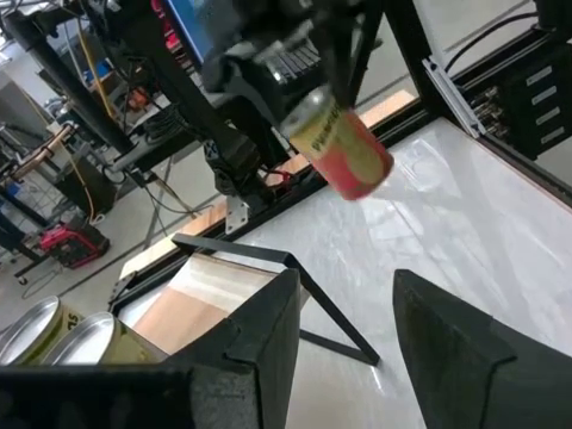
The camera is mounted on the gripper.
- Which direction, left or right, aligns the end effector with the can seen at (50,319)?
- left
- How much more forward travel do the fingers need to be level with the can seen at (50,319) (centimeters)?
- 15.2 cm
